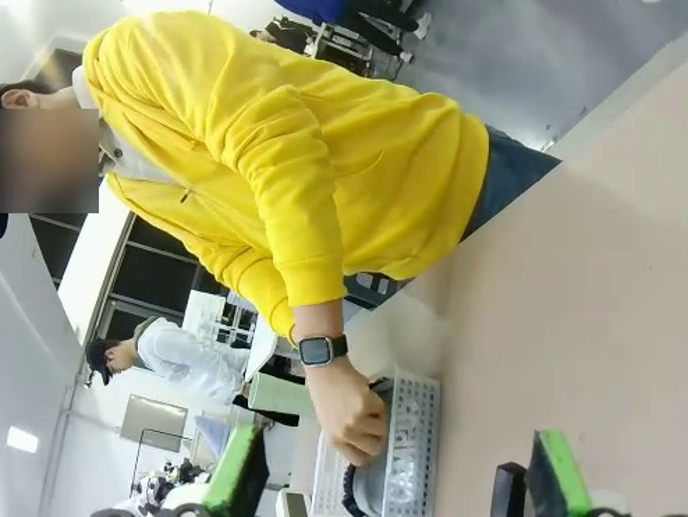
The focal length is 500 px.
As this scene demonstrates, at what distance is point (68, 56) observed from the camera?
409.1cm

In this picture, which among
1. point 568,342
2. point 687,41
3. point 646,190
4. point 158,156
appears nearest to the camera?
point 646,190

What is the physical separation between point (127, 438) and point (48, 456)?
0.888m

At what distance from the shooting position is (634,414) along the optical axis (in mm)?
345

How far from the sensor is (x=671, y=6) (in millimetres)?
1422

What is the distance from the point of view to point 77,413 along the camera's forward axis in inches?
176.48

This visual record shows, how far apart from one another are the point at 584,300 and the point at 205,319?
4.706 metres

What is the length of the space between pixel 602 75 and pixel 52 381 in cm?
473.6

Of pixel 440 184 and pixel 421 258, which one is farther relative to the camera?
pixel 421 258

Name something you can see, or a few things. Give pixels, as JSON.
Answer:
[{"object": "stapler", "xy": [506, 516]}]

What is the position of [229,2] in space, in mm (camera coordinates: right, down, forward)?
(-1009, -2225, 3911)

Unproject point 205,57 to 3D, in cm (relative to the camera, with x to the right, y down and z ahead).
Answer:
(-18.8, -27.2, 62.8)

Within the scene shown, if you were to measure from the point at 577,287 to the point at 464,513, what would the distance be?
28.5 cm

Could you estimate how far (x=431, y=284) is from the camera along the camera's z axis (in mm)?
783

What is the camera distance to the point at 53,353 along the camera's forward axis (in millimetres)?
3989

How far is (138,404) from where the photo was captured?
4791 mm

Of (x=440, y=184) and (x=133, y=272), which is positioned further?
(x=133, y=272)

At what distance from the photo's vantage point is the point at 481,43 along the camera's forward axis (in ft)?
9.934
